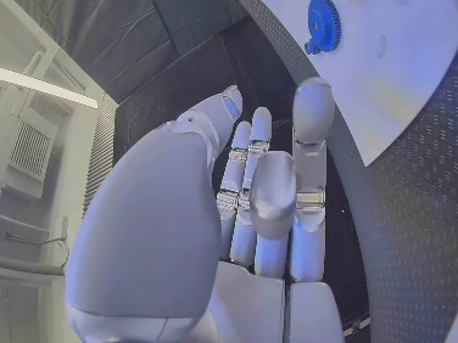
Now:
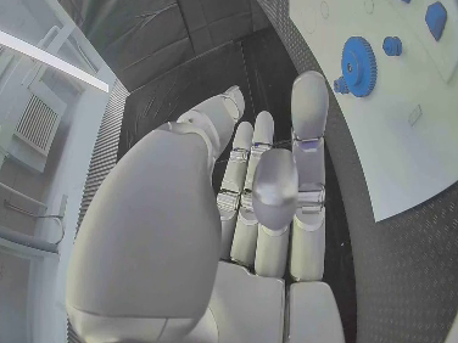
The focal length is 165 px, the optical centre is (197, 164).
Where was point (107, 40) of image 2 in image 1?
[91, 56]
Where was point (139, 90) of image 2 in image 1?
[127, 100]
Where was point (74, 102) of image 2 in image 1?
[65, 124]
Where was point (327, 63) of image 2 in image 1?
[297, 31]
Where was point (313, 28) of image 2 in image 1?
[282, 3]
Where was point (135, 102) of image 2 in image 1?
[125, 112]
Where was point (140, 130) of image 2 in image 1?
[133, 138]
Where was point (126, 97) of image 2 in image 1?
[115, 110]
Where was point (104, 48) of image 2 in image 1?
[89, 64]
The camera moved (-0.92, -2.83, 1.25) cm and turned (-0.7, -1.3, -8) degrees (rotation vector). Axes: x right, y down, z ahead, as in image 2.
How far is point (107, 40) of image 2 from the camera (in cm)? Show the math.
Match in image 1: (91, 56)
Lens distortion: too large to triangulate
Depth by eye ≈ 105.8 cm
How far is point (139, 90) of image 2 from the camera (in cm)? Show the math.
Match in image 1: (127, 100)
Lens distortion: too large to triangulate
Depth by eye ≈ 136.3 cm
